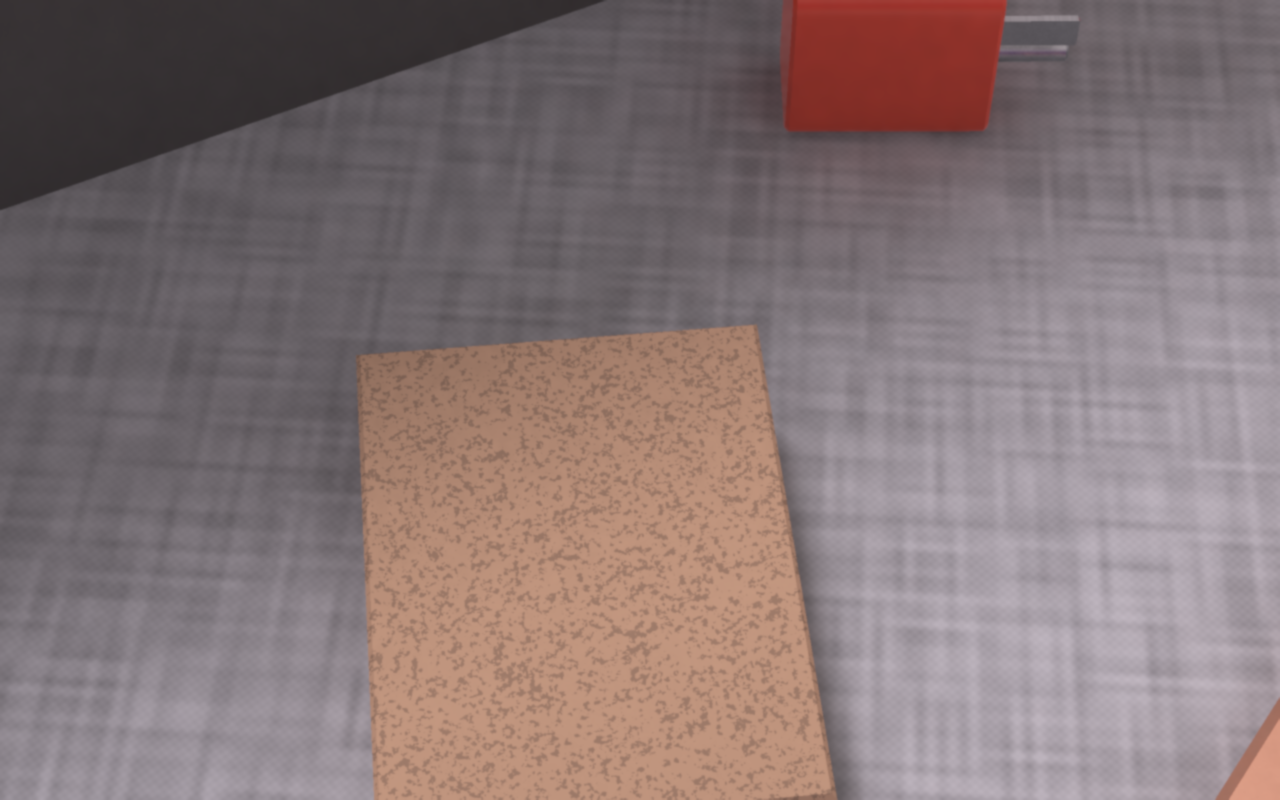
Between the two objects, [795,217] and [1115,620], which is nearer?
[1115,620]

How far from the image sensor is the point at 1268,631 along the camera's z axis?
42.7cm

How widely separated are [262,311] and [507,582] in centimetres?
9.5

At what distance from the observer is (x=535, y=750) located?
1.257ft

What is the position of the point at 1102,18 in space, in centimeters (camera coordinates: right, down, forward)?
(9.5, -7.8, 51.9)

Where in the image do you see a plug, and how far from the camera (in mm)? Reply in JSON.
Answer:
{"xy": [905, 61], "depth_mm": 480}

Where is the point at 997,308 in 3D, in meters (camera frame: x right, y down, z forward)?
(0.067, -0.017, 0.471)

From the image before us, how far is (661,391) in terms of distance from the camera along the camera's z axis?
42.6 cm

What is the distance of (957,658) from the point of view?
0.423 m

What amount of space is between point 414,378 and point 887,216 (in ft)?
0.353

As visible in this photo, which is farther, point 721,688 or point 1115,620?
point 1115,620

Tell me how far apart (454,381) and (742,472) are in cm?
5.2

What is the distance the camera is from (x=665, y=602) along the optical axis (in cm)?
40.0

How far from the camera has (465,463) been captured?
41.7cm

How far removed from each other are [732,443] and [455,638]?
0.059 m

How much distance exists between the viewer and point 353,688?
419mm

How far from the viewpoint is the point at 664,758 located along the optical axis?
38.2 centimetres
